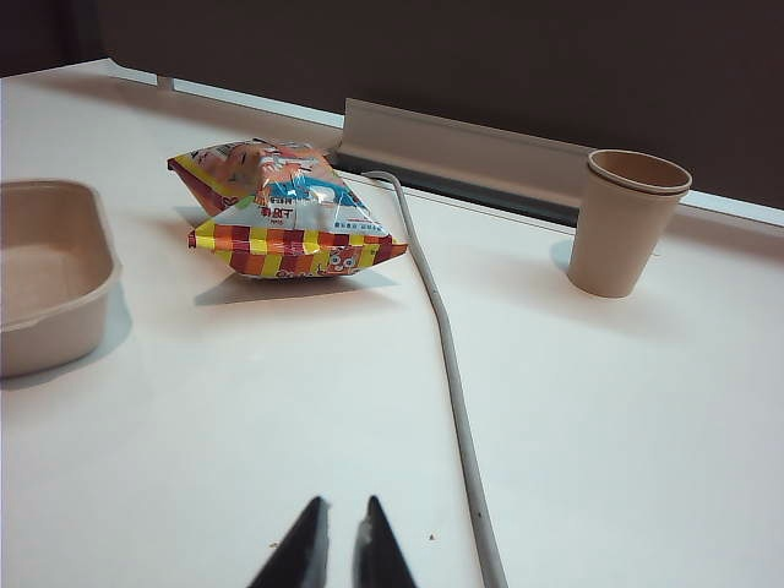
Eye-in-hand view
* **the bag @ <288, 214> sideways distance from gripper:** Left by 7 centimeters.
* **the box @ <49, 319> sideways correction:** Left by 17 centimeters.
* **forward gripper travel left to the bag @ <288, 214>:** 28 centimeters.
* **fingertip plane to the box @ <49, 319>:** 17 centimeters.
